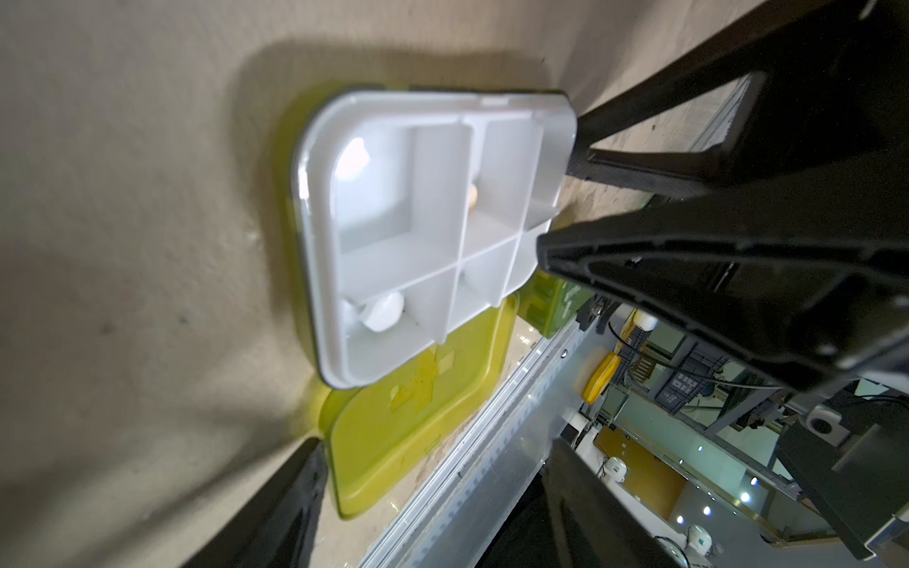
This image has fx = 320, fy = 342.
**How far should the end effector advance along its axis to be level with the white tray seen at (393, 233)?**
approx. 0.6 inches

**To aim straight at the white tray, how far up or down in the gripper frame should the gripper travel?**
2.4 inches up

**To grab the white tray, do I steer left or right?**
left

